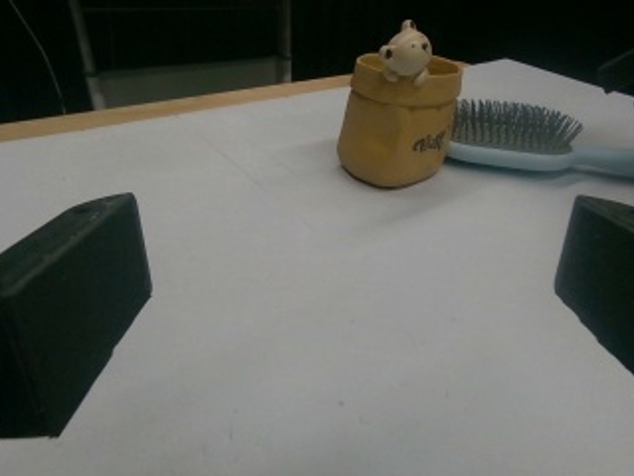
[INFO] which farther the spot at (137, 18) or the spot at (456, 199): spot at (137, 18)
[INFO] sensor-to-spot at (179, 373) distance (centimeters): 17.4
[INFO] the spot at (60, 211)–the spot at (405, 246) distance (centimeters): 20.9
[INFO] the spot at (405, 246) distance from viewpoint (centimeters): 25.1
[INFO] distance from the spot at (456, 199) to the spot at (137, 18) (centimeters): 155.9
[INFO] range the spot at (310, 296) to the spot at (179, 373) (centimeters): 7.0
[INFO] the spot at (310, 296) distance from lens (centimeters): 21.3
